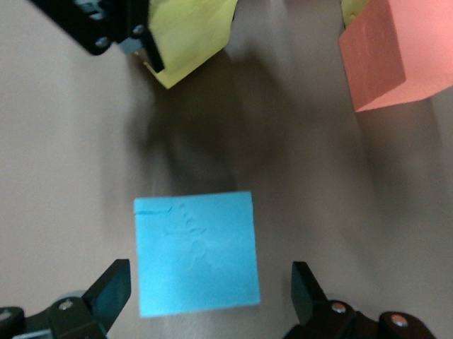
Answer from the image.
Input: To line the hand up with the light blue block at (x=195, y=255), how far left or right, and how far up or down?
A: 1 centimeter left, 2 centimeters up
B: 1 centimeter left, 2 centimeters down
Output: A
